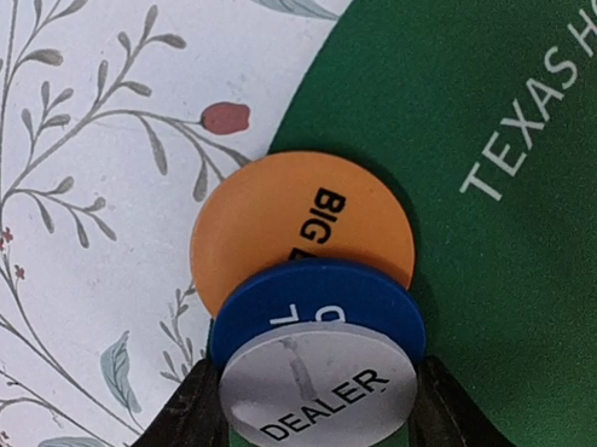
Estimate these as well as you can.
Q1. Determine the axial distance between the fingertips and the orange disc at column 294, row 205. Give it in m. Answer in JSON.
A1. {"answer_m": 0.011}

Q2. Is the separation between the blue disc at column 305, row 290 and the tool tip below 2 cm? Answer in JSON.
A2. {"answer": false}

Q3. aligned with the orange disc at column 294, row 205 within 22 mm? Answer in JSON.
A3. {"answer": false}

